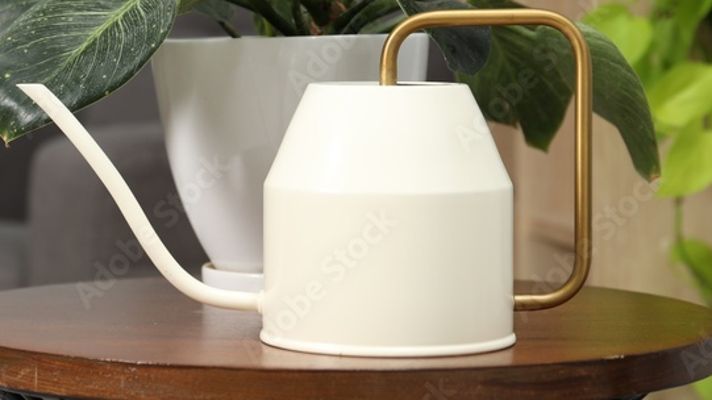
The point at column 369, row 213 is how far from the camera? Round it.
approx. 40 inches
Quick one: depth of the white planter pot at column 248, row 126? Round it.
approx. 46 inches
Is the separation between the wooden tabletop and the camera under 30 inches? (Y/N)
N
